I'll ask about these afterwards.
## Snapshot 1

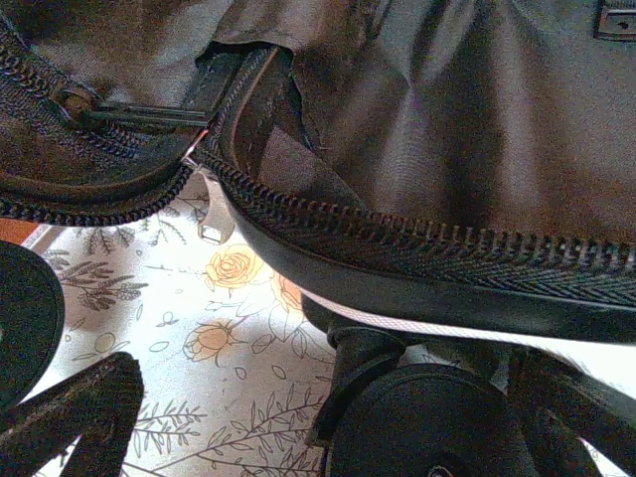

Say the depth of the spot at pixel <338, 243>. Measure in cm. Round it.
8
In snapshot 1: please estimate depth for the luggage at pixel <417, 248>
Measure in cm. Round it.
7
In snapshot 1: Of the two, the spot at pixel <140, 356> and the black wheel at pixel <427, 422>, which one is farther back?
spot at pixel <140, 356>
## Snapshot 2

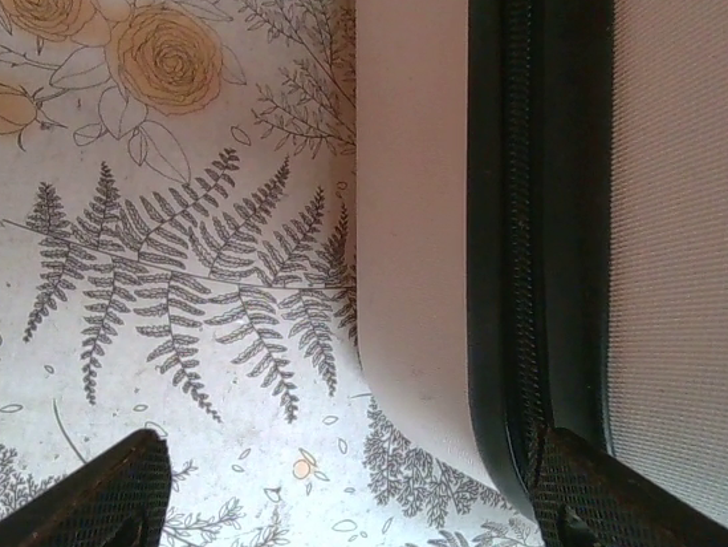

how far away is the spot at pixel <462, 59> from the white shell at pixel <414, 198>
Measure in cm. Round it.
4
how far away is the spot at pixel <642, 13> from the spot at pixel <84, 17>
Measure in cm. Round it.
17
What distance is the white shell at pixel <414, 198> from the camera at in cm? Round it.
16
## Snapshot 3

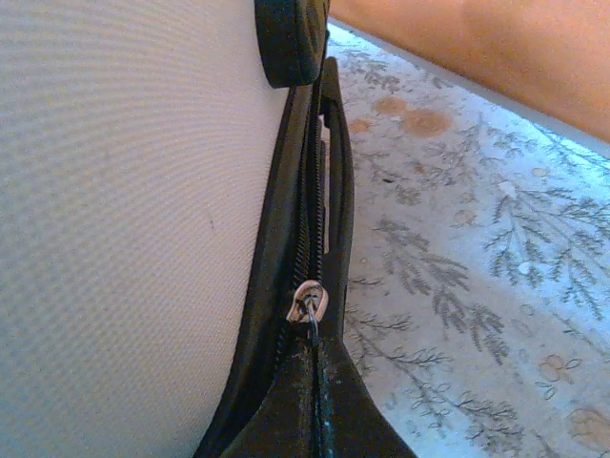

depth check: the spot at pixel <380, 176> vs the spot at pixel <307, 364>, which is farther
spot at pixel <380, 176>
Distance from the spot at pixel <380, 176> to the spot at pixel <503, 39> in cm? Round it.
18
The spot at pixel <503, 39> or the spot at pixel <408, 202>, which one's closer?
spot at pixel <408, 202>
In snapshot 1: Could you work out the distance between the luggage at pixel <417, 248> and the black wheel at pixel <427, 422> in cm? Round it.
5
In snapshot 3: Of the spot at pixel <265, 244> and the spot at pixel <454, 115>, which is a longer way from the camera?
spot at pixel <454, 115>
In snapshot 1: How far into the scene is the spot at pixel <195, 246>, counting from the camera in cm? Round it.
20
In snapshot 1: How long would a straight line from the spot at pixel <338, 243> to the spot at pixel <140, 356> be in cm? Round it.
13
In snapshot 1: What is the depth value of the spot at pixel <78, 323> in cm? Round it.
18
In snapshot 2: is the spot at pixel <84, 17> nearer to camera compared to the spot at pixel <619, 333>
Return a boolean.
False
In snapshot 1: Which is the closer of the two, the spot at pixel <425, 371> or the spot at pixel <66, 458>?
spot at pixel <425, 371>
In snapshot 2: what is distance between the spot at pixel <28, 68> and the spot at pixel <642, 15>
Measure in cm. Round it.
17
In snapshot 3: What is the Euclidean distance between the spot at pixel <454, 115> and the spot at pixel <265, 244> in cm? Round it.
26
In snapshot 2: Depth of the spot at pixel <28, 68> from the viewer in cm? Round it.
16
